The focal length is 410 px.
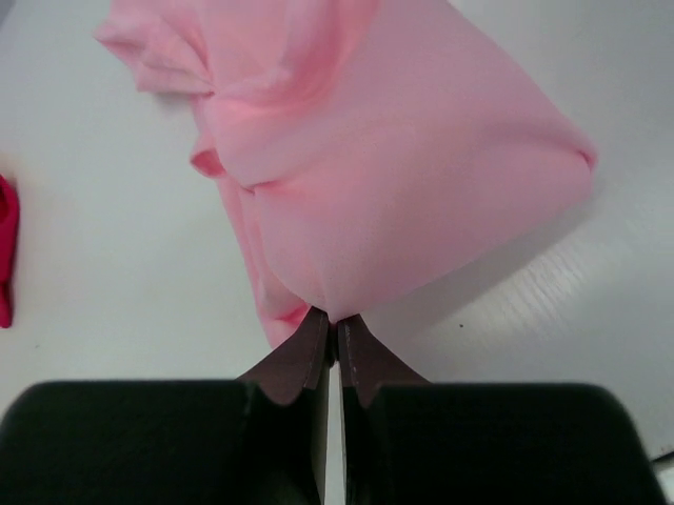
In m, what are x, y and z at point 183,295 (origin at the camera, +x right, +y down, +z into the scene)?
(-0.105, 0.024, 0.279)

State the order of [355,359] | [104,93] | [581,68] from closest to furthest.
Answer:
[355,359] < [581,68] < [104,93]

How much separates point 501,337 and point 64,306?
35.9 cm

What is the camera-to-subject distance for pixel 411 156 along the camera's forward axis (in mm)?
151

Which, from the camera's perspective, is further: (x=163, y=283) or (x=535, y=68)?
(x=163, y=283)

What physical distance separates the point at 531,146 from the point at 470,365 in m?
0.093

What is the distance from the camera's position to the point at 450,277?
0.616ft

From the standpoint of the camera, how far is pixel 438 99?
0.505ft

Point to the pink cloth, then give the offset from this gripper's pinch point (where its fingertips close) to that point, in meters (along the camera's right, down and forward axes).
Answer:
(400, 200), offset (0.024, -0.038, 0.001)

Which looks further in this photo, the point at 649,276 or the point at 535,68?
the point at 535,68

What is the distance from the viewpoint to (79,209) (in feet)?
1.194

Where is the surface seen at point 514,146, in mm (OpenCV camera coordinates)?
(65, -41, 151)

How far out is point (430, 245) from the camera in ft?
0.502

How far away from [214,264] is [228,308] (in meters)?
0.031

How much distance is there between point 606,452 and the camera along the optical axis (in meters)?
0.030

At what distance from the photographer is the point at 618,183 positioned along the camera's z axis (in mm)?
158

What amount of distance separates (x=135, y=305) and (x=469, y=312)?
0.243 m

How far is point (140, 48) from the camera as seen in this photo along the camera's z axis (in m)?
0.284
